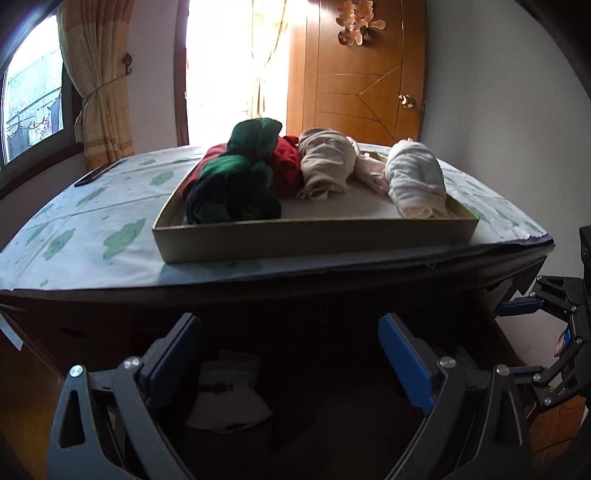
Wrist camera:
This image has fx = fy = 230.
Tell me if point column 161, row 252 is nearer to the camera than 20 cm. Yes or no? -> Yes.
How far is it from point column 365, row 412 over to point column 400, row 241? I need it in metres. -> About 0.189 m.
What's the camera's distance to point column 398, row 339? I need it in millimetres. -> About 90 mm.
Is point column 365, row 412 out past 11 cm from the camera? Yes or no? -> Yes.
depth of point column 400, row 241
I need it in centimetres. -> About 17.1 cm.
